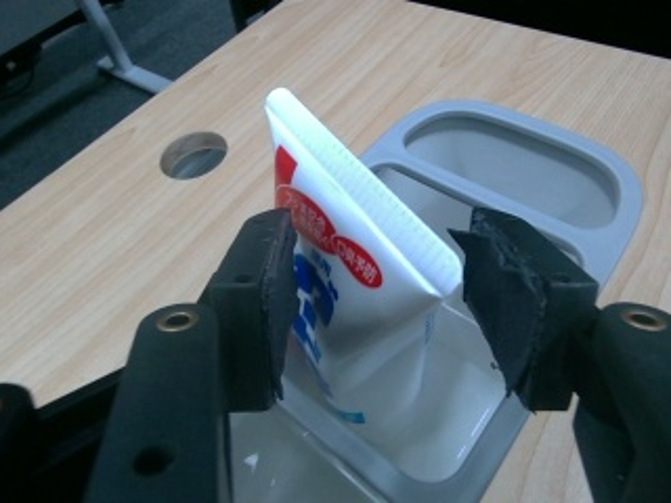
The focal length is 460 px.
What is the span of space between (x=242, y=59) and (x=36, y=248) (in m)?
0.22

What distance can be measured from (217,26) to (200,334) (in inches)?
75.12

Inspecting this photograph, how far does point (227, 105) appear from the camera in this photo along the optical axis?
36.2 centimetres

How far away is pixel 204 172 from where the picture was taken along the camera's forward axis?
1.067 feet

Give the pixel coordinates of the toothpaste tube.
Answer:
(355, 273)

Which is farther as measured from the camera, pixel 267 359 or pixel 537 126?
pixel 537 126

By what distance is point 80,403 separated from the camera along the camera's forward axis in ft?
0.22

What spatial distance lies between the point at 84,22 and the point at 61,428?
215.3 centimetres

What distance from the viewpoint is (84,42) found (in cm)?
175.5

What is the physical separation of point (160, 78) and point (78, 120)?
29.1cm

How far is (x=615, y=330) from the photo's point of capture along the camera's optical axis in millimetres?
68

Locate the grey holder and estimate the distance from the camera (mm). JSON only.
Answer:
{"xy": [575, 179], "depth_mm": 142}

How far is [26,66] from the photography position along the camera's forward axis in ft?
5.40

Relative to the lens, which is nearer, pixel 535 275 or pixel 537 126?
pixel 535 275

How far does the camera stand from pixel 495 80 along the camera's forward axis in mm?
336

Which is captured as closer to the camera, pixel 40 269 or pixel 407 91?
pixel 40 269

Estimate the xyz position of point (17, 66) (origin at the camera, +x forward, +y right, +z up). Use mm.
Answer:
(1635, -1125, 659)

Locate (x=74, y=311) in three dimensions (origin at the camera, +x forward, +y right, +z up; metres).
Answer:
(0.266, -0.150, -0.034)

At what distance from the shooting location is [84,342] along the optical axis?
0.25 metres
